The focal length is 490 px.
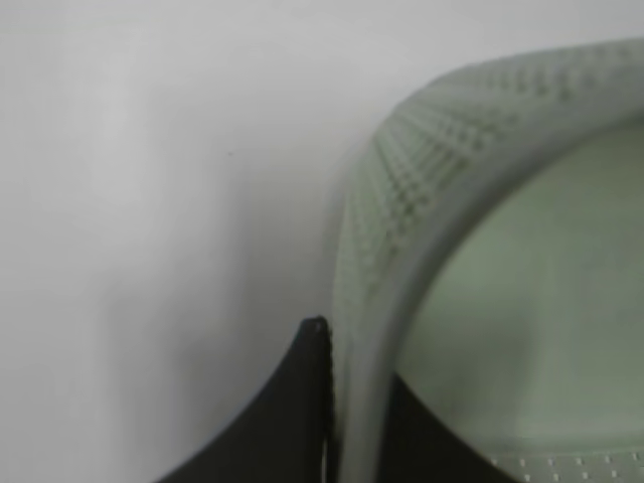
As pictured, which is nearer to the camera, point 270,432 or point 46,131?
point 270,432

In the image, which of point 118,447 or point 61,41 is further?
point 118,447

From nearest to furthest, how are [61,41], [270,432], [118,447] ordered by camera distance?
1. [270,432]
2. [61,41]
3. [118,447]

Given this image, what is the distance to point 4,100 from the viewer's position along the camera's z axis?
167 millimetres

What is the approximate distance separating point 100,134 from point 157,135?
1.9cm

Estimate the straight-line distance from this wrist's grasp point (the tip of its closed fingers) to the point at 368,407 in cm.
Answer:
4.0

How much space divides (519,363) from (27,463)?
18.5cm

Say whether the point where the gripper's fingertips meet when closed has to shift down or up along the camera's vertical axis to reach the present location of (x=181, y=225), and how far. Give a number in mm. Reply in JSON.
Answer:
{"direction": "up", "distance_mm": 33}

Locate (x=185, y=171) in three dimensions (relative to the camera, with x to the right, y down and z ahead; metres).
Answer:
(-0.051, -0.021, 0.182)

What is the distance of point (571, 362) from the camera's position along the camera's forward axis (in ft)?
0.582

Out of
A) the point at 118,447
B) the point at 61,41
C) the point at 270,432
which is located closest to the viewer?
the point at 270,432

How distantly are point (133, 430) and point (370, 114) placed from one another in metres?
0.153

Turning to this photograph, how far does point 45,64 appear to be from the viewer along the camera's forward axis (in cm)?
16.8

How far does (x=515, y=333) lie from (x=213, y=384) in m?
0.115

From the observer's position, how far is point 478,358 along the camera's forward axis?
17.3cm

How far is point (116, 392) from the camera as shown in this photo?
0.619ft

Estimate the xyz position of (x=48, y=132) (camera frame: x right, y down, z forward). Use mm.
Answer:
(-95, -33, 171)

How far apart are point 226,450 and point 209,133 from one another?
135 millimetres

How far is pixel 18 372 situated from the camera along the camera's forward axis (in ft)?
0.592

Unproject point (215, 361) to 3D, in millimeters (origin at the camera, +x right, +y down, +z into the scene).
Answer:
(-43, 53, 194)

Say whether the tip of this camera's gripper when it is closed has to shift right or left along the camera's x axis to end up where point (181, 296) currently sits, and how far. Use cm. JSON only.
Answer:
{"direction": "left", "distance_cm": 5.7}

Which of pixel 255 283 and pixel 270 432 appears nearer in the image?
pixel 270 432

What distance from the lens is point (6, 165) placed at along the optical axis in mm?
170

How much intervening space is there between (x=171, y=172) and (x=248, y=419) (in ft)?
0.406

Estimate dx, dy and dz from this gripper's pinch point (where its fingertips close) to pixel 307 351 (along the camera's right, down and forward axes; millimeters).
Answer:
(-6, -8, -21)

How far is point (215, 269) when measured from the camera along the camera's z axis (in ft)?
0.622

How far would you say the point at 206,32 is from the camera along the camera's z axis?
17.7 cm
